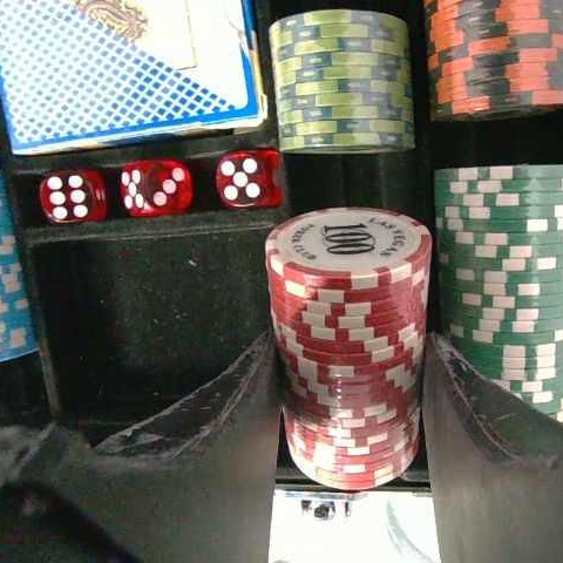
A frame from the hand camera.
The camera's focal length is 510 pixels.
> How far does the TCP still need to travel forward to reach the level of the red die located at [249, 173]?
roughly 4.6 centimeters
> What direction, left or right, puts the gripper in line with the red die located at [249, 173]?
left
